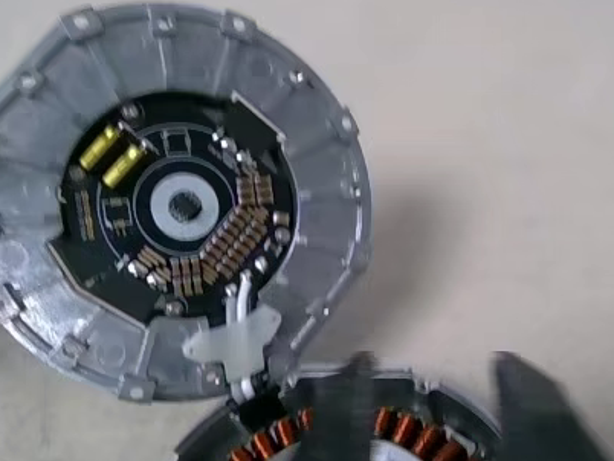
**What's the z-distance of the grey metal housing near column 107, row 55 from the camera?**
11.2 cm

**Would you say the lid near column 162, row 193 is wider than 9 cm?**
No

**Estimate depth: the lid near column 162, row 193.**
12.1 cm

